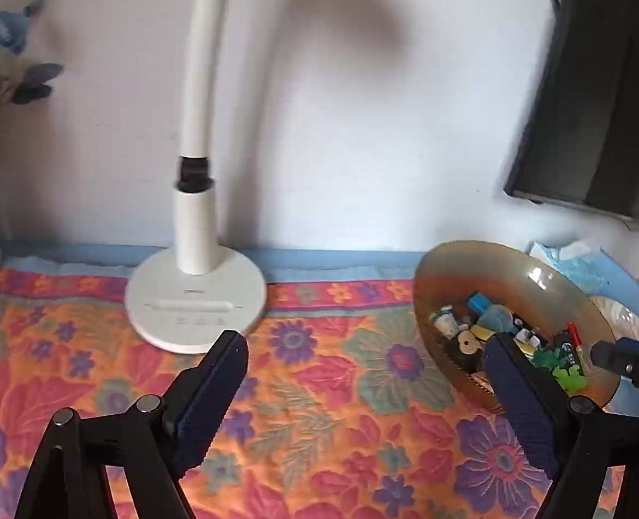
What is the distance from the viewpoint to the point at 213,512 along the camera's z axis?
0.596ft

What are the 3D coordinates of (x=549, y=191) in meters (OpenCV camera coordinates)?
(0.304, -0.089, 0.363)

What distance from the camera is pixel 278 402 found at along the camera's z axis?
0.272 m

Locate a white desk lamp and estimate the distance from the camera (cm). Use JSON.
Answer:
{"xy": [196, 299], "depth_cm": 33.3}

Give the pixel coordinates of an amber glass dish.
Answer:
(481, 272)

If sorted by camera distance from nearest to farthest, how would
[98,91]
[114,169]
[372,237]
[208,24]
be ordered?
[208,24] < [98,91] < [114,169] < [372,237]

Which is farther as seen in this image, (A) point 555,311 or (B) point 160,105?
(A) point 555,311

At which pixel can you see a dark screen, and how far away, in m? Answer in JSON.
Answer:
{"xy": [633, 98], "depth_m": 0.284}

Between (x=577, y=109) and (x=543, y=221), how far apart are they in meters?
0.287

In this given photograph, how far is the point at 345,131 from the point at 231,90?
146 mm

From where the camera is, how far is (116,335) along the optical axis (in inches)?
11.23

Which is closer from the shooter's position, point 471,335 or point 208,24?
point 208,24

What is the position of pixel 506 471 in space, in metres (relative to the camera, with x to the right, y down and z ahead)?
(0.159, 0.195, 0.222)

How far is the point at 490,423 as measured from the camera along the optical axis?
0.266m

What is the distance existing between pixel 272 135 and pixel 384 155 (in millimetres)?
145

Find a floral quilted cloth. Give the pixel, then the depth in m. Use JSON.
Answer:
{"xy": [313, 425], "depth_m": 0.258}

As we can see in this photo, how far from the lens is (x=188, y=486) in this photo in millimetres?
194

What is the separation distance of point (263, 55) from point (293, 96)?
0.196 ft

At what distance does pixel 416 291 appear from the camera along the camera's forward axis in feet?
1.058

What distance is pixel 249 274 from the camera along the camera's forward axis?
37.7 centimetres

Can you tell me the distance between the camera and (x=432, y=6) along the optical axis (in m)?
0.298
